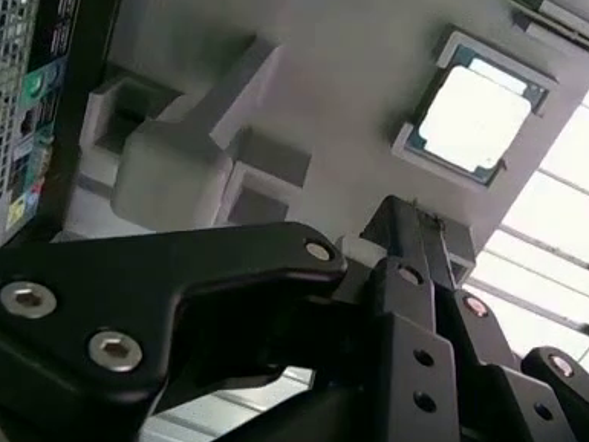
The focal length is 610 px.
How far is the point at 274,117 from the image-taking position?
0.311 m

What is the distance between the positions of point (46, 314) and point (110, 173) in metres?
0.283

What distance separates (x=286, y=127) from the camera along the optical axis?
0.313 meters

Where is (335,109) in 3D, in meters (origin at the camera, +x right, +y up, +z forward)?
(0.021, 0.055, 0.305)

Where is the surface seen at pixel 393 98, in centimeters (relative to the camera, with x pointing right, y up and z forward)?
(4.9, 6.0, 29.8)

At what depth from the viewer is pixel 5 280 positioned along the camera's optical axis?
7.7 cm

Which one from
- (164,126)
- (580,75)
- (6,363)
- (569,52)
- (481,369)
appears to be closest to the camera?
(6,363)

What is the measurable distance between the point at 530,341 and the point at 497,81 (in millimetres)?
175

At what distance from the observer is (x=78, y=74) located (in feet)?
1.013

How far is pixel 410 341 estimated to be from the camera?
0.093 metres

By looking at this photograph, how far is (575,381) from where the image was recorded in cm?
10.6

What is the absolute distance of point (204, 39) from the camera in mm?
299

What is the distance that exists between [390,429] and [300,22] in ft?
0.809

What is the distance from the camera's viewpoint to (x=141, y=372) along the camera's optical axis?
7.1cm

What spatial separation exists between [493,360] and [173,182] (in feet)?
0.354

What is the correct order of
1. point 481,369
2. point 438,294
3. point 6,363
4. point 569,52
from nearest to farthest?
1. point 6,363
2. point 481,369
3. point 438,294
4. point 569,52

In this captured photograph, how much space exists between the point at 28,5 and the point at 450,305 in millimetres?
205

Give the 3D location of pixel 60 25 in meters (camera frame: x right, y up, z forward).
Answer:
(-0.100, 0.084, 0.280)

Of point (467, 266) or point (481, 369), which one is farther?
point (467, 266)

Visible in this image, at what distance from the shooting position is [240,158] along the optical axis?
28.9 centimetres

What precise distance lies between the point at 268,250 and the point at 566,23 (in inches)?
8.15

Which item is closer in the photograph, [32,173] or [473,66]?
[473,66]

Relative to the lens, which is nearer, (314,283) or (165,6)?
(314,283)
